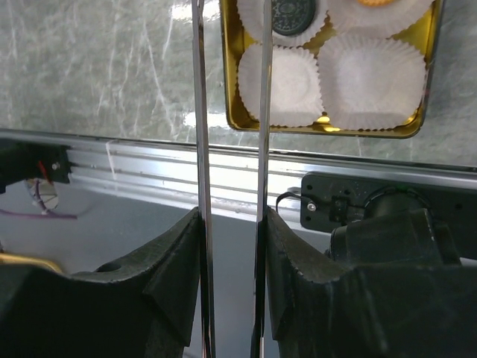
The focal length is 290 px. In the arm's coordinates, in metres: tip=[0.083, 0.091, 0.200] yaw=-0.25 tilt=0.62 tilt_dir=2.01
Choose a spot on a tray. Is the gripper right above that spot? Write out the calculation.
Tray: pixel (421, 35)
Spot straight below the gripper: (313, 130)
Error right in the image ~ 0.080 m
Error up in the image ~ 0.087 m
Image right, in the arm's axes = (cos(yaw), sin(yaw)) = (cos(-0.25), sin(-0.25)) = (0.969, -0.247)
Image up, in the arm's axes = (-sin(yaw), cos(yaw)) = (0.247, 0.969)
Move = error right * image right + error up * image up = 0.080 * (0.969, -0.247) + 0.087 * (0.247, 0.969) = (0.099, 0.065) m
Target = tip + move = (0.083, 0.091) + (0.099, 0.065) = (0.182, 0.156) m
Distance to move = sqrt(0.099**2 + 0.065**2) = 0.118 m
Lined up (within 0.02 m)? 0.118 >= 0.02, so no
